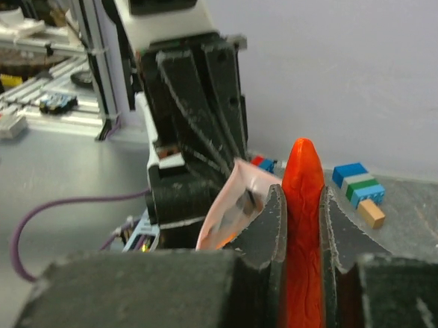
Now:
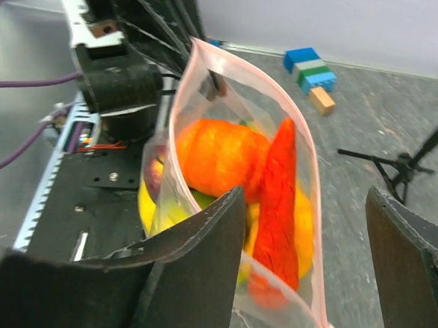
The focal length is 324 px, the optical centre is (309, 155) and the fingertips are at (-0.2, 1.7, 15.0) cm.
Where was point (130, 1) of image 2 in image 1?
[189, 131]
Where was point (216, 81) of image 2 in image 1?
[252, 197]
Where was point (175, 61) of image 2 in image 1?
[220, 179]
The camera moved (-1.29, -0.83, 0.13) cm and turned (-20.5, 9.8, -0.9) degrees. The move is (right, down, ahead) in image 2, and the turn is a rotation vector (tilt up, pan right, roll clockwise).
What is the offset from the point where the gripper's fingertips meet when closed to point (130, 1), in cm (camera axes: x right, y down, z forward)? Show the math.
Same point in image 1: (189, 131)
Lens distortion: too large to triangulate
Estimated depth ≈ 20.6 cm
Right of the camera ≈ -11.6 cm
Down from the camera ≈ -9.9 cm
Offset = (right, down, depth) − fingertips = (-11.6, -9.9, 20.6) − (-0.2, 1.7, 15.0) = (-11.4, -11.6, 5.6) cm
Between the fingers? no
